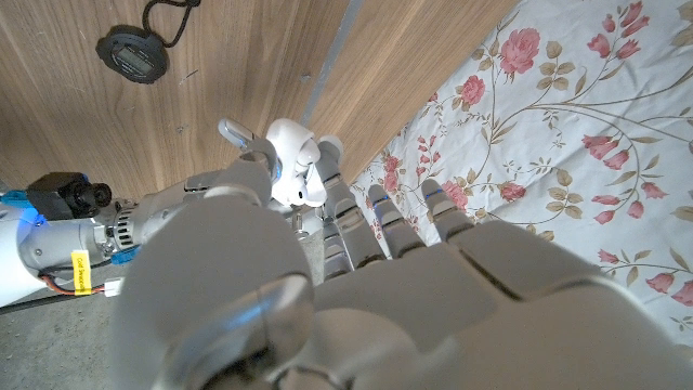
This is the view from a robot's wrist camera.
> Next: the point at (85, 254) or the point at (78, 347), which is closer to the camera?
The point at (85, 254)
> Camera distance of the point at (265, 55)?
35 centimetres
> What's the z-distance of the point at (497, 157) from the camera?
45 centimetres
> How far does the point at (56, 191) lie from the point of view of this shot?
17 centimetres
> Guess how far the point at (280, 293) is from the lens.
5 centimetres
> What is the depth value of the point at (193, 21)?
29 centimetres
